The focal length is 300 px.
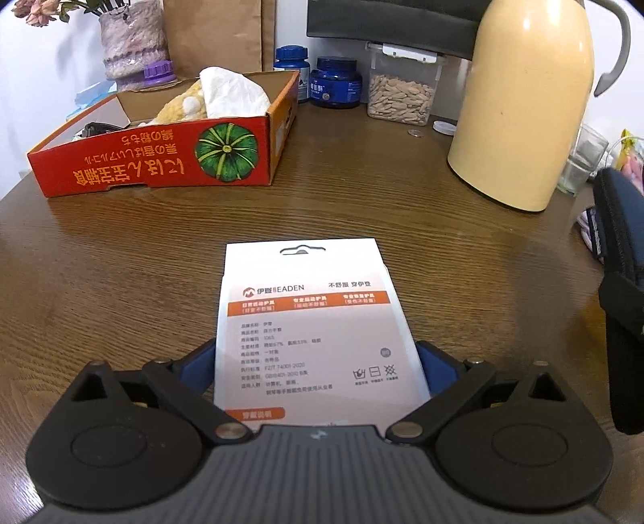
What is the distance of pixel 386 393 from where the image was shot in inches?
4.67

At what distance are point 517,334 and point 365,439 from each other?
0.547 ft

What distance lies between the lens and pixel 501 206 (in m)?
0.271

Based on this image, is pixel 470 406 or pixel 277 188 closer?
pixel 470 406

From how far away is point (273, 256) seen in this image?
0.566ft

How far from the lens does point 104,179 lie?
9.91 inches

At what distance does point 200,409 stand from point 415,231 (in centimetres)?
20.8

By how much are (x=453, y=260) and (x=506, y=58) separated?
7.91 inches

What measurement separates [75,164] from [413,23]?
0.448m

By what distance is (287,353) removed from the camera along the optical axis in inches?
5.14

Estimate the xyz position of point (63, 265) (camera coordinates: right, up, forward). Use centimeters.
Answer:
(-22.4, 0.4, 19.1)

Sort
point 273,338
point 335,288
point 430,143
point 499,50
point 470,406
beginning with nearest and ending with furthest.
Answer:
point 470,406
point 273,338
point 335,288
point 499,50
point 430,143

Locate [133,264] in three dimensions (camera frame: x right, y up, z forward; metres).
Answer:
(-0.141, 0.004, 0.195)

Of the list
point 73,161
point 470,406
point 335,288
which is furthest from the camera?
point 73,161

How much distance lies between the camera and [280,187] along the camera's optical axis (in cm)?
26.6

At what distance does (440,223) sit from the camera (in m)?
0.243

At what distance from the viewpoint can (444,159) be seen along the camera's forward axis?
13.17 inches

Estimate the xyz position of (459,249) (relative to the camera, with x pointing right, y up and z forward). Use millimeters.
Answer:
(111, 16, 221)

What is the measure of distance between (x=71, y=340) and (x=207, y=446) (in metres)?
0.168

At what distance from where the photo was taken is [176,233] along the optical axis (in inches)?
8.64

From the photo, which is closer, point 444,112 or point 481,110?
point 481,110

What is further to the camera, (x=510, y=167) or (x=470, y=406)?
(x=510, y=167)

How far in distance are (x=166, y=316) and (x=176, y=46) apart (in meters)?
0.514
